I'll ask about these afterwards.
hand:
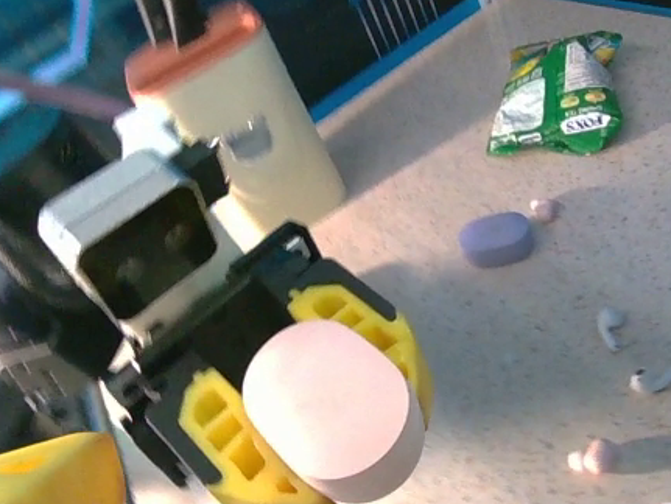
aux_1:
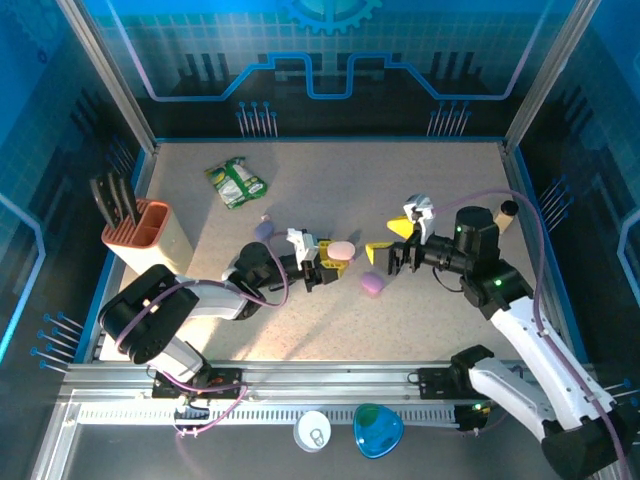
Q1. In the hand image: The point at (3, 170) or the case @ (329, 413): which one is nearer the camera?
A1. the case @ (329, 413)

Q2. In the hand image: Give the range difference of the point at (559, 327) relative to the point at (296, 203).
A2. about -196 millimeters

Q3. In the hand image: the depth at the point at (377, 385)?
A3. about 172 millimeters

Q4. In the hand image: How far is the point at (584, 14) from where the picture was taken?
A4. about 711 millimeters

